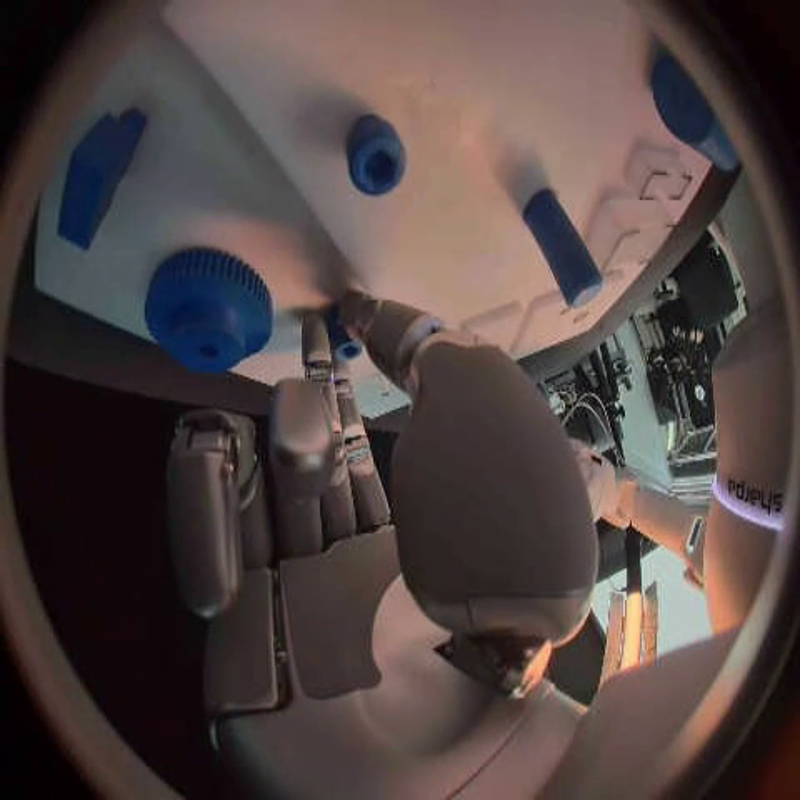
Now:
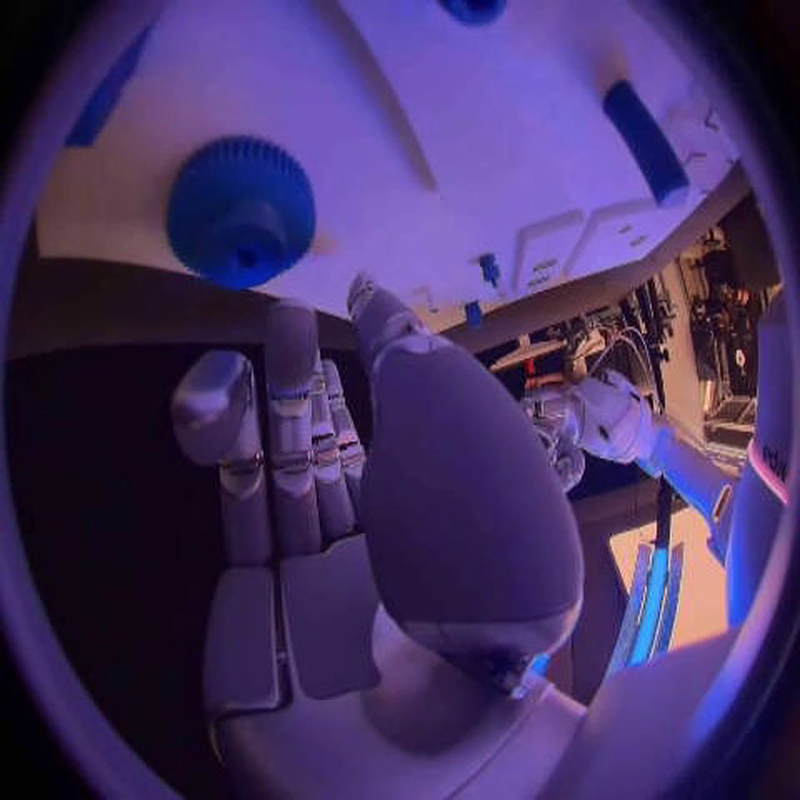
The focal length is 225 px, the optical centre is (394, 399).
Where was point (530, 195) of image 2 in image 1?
[468, 293]
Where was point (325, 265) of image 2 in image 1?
[282, 353]
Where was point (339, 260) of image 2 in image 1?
[294, 350]
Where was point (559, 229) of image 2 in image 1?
[499, 318]
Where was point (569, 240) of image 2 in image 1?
[511, 326]
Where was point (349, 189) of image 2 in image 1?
[299, 294]
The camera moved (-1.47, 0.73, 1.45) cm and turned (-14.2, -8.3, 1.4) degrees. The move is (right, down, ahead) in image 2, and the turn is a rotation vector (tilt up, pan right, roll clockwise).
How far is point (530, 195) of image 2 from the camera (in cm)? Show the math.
Same point in image 1: (468, 293)
Lens distortion: too large to triangulate
Estimated depth ≈ 9.6 cm
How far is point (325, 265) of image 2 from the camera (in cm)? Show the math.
Same point in image 1: (282, 353)
Lens distortion: too large to triangulate
Estimated depth ≈ 12.5 cm
